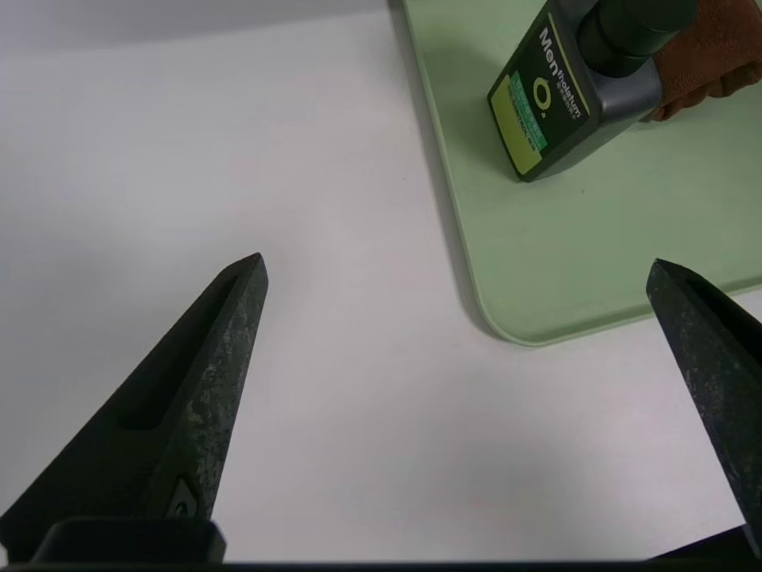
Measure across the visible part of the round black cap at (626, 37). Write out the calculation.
Actual size ≈ 3.8 cm
Endpoints: (578, 37), (672, 37)
Size in pixels = 672 − 578 = 94 px
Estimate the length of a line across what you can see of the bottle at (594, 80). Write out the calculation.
Actual size ≈ 7.1 cm
Endpoints: (525, 36), (648, 114)
Size in pixels = √((648 − 525)² + (114 − 36)²) = 146 px
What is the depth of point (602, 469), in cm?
30.9
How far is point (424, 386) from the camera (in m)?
0.30
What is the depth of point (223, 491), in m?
0.27
